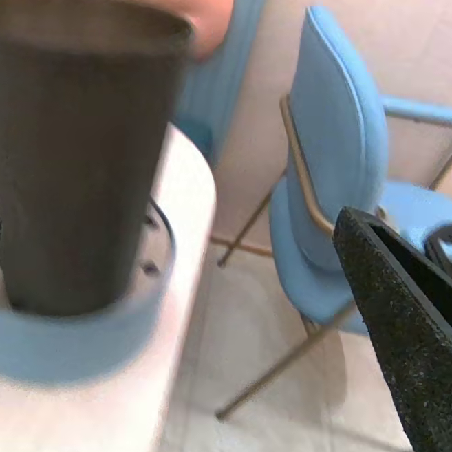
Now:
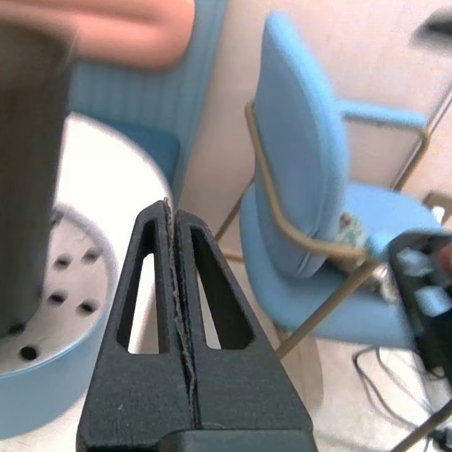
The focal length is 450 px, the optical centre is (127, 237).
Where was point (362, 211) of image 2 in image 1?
[396, 207]
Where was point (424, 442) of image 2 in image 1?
hidden
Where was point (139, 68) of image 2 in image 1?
hidden
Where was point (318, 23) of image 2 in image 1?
[358, 15]
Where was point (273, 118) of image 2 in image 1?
[310, 110]
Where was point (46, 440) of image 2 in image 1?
[104, 389]
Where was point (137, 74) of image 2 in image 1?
hidden
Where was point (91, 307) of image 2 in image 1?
[148, 269]
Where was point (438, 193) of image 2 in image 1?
out of view
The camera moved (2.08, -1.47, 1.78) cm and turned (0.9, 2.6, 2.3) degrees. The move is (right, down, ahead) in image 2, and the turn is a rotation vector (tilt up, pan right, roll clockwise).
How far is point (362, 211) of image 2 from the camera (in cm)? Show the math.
Same point in image 1: (396, 207)
Lens distortion: small
Without the rotation = (396, 207) rotated by (-0.9, -2.6, -2.3) degrees = (368, 205)
Disparity in x = 368 - 362 = 6 px, too small to triangulate
Depth ≈ 105.2 cm
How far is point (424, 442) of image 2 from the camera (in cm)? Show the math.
Same point in image 1: hidden, so can't triangulate
Depth ≈ 102.1 cm
